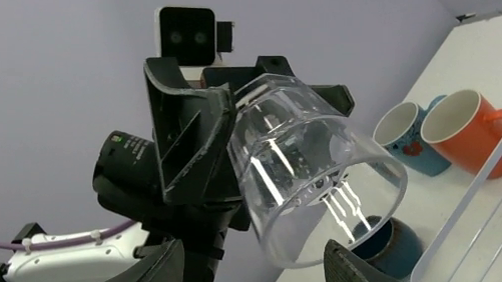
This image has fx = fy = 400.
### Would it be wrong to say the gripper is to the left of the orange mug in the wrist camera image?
No.

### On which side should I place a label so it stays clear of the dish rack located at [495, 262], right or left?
Left.

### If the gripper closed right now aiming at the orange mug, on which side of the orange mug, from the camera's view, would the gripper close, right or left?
Left.

